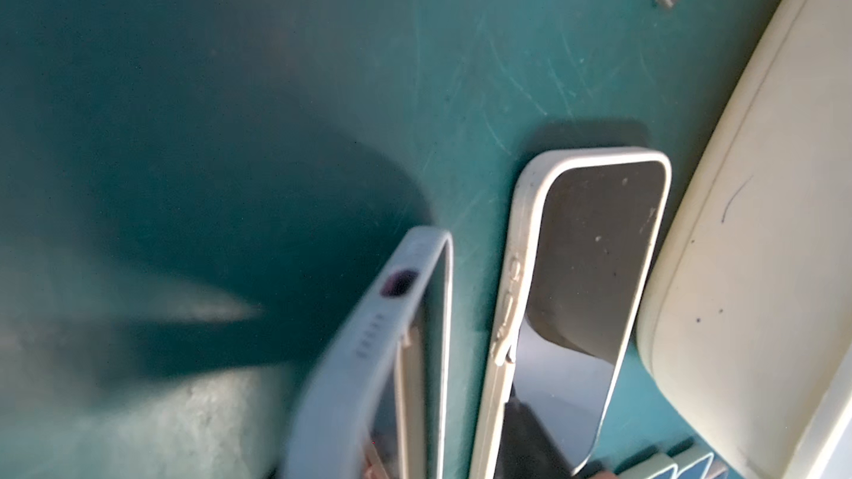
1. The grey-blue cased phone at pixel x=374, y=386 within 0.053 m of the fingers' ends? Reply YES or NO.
YES
